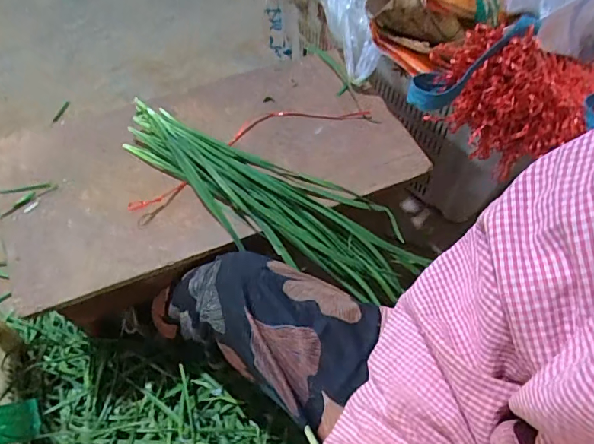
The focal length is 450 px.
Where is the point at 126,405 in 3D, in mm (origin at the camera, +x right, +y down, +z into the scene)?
(-248, 267, 651)

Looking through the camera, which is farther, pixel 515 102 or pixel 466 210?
pixel 466 210

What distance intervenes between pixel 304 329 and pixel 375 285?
0.191 m

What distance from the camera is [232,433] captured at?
2.128 ft

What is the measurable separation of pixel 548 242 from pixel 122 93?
3.609ft

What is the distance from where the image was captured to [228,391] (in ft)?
2.259

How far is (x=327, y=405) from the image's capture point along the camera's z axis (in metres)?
0.421

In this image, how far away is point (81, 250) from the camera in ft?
1.846

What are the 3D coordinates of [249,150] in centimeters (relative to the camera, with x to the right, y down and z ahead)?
(-7.0, -10.5, 66.0)

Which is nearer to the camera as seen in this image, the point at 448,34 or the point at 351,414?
the point at 351,414

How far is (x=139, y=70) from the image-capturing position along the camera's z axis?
1.089 m

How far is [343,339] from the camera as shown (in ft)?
1.361

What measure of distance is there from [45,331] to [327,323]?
545 mm

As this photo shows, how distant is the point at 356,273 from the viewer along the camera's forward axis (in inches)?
22.95

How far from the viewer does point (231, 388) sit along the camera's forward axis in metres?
0.692

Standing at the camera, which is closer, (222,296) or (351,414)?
(351,414)

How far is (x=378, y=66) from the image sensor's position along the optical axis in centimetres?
71.8

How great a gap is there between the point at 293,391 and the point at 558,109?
0.428 metres

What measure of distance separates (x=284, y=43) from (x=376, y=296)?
1.646ft

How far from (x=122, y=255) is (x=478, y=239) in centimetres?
43.1

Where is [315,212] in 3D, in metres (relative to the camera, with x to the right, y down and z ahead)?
(0.025, -0.013, 0.606)

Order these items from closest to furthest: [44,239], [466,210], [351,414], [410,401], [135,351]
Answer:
[410,401]
[351,414]
[44,239]
[135,351]
[466,210]

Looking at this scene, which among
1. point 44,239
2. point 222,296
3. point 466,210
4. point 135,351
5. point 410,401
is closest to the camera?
point 410,401
